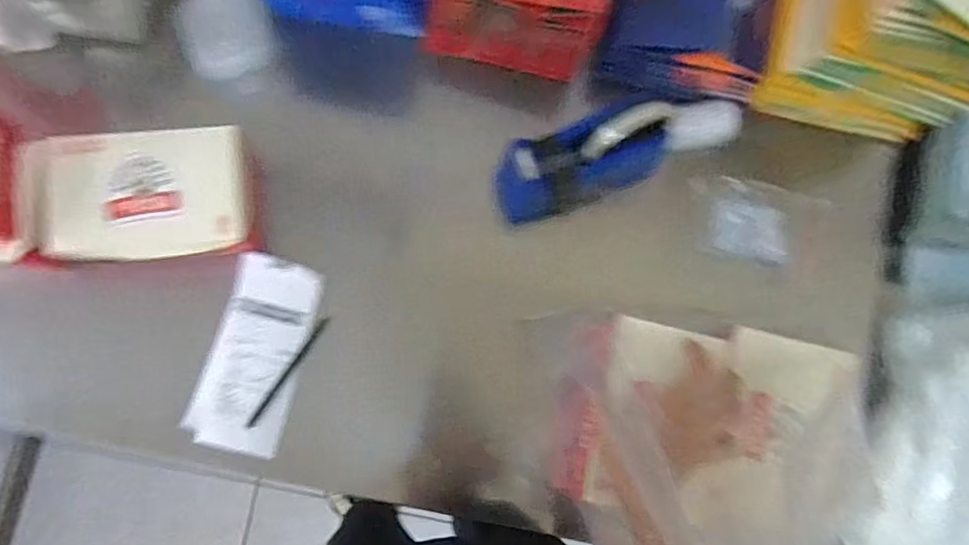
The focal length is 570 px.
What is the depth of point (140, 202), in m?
0.52
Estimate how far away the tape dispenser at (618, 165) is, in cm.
54.8
